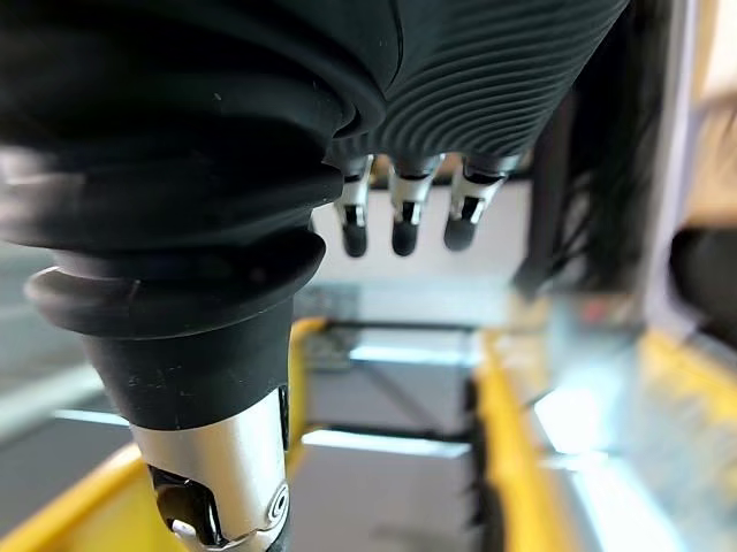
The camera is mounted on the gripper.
[request] So how far away from us is the spot at (567, 20) in this picture? No need to be exact.
[reply] 3 inches.
[request] Tell me if the spot at (582, 46) is beyond 2.2 inches from the camera.
[reply] Yes.
[request] Is the spot at (108, 324) nearer to the camera than the spot at (502, 121), or the other way round?
[reply] The spot at (108, 324).
[request] What's the depth of the spot at (267, 381) in this frame? No need to be exact.
[reply] 3 inches.
[request] Order the spot at (335, 84) and the spot at (358, 154) by distance to the camera: which is closest?
[reply] The spot at (335, 84).
[request] How distant is the spot at (267, 381) from the spot at (358, 154)? No need to be exact.
[reply] 3 inches.
